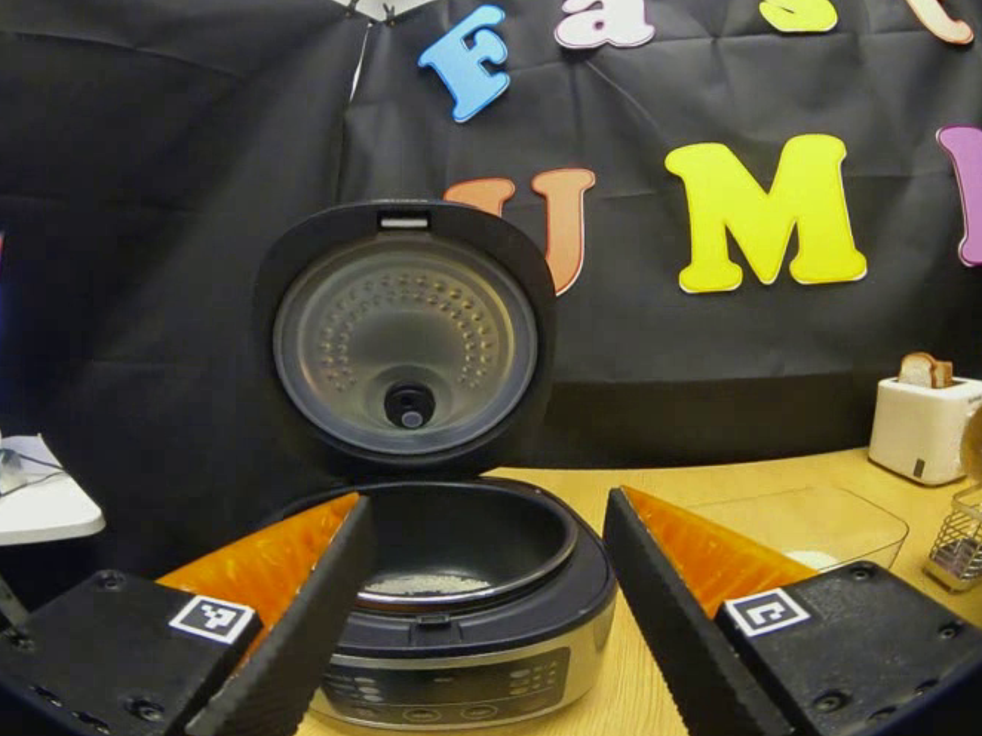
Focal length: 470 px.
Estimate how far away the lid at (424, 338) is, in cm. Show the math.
Actual size ≈ 20.5 cm
Opposite edges: (259, 342), (552, 335)
Size in pixels = √((552 − 259)² + (342 − 335)²) = 293 px
Distance from the camera = focal length × actual size / size in pixels = 470 × 20.5 / 293 = 32.9 cm
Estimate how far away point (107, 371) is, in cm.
59.2
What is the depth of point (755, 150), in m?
0.69
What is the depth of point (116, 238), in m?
0.61
